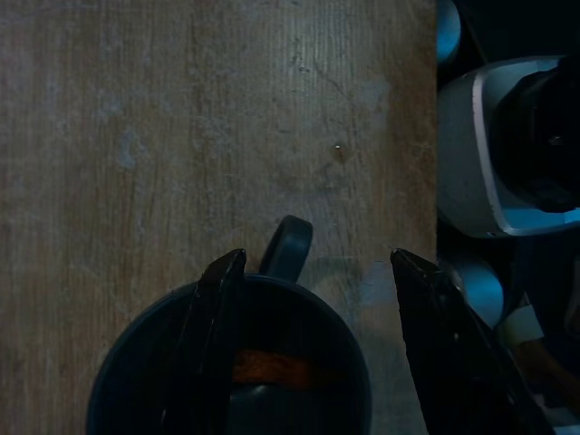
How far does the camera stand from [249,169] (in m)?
0.203

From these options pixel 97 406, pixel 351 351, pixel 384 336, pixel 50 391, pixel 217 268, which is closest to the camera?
pixel 217 268

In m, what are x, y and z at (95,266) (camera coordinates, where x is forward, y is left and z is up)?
(0.185, 0.100, -0.025)

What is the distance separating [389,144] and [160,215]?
5.49 inches

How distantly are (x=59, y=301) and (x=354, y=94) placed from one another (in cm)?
19.8

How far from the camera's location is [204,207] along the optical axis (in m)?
0.197

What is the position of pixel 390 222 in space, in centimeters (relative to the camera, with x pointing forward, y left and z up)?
(21.8, -6.1, -0.3)

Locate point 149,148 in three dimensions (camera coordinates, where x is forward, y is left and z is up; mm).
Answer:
(192, 75, 38)

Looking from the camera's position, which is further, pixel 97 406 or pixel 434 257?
pixel 434 257

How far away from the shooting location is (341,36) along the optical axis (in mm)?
216

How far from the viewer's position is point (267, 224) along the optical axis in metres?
0.204

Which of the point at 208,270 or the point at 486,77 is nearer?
the point at 208,270

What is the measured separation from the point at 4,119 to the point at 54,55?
0.041m

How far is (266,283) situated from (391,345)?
0.117 meters

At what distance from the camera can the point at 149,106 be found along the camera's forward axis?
7.59 inches

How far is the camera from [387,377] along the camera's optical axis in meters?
0.214

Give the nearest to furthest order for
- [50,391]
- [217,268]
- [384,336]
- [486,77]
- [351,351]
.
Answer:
1. [217,268]
2. [351,351]
3. [50,391]
4. [384,336]
5. [486,77]

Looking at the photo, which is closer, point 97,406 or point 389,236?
point 97,406

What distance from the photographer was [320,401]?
0.172 meters

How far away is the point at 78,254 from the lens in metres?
0.183

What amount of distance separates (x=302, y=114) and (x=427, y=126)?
0.080 meters

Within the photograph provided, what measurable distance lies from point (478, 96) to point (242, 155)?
179 mm

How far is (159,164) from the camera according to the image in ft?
0.633
